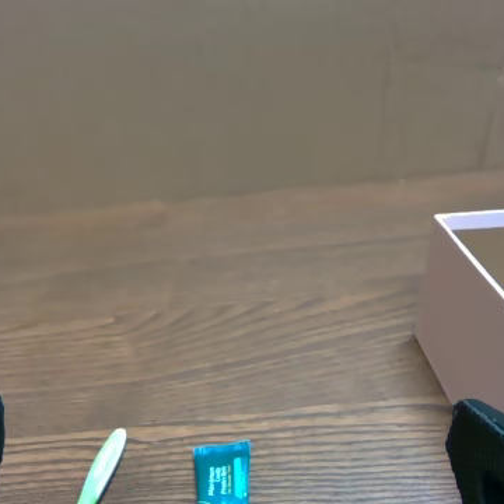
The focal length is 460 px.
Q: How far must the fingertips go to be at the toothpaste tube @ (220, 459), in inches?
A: 7.4
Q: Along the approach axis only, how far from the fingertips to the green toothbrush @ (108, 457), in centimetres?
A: 11.8
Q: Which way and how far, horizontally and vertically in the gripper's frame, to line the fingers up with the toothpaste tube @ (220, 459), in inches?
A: left by 0.2 / down by 5.9
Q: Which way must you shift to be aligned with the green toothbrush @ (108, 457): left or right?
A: left
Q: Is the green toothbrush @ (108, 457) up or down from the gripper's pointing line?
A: down
